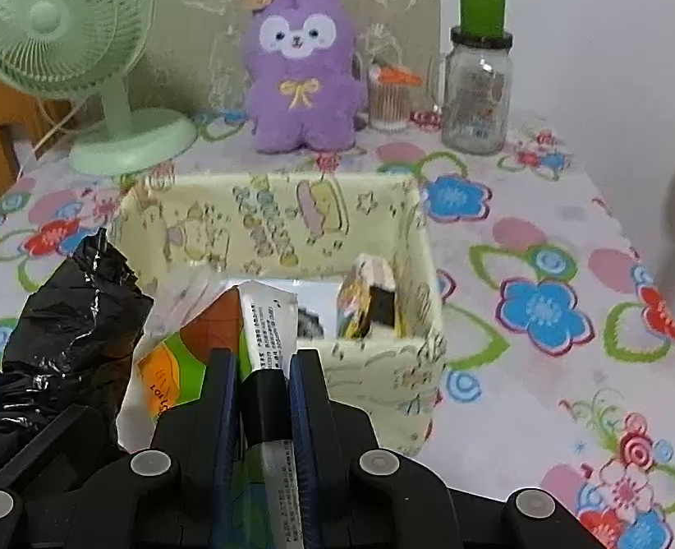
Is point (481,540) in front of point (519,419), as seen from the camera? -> Yes
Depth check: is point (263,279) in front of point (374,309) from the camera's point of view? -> No
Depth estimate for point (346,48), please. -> Approx. 22.1 in
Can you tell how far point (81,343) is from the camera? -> Approx. 4.9 in
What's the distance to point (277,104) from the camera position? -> Approx. 21.7 in
